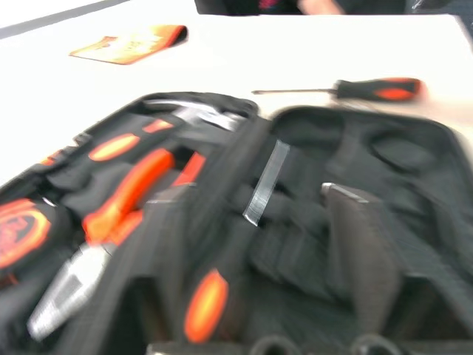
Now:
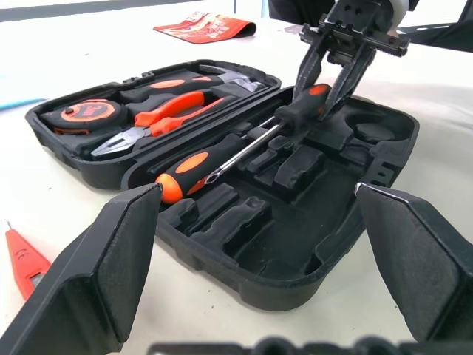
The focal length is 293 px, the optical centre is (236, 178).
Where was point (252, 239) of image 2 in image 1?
out of view
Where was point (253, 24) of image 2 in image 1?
[184, 27]
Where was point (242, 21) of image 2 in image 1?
[172, 25]
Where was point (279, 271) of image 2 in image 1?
out of view
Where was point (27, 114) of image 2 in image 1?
out of view
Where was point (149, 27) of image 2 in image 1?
[64, 54]
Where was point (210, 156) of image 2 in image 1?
[224, 279]
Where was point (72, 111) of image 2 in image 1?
out of view
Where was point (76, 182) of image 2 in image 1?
out of view
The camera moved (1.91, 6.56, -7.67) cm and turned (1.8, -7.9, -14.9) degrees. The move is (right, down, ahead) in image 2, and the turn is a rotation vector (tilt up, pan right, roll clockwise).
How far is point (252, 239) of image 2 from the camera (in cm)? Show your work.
In image 1: out of view, so can't triangulate
Depth ≈ 16.7 cm
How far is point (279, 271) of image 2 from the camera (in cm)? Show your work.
In image 1: out of view, so can't triangulate
Depth ≈ 14.9 cm
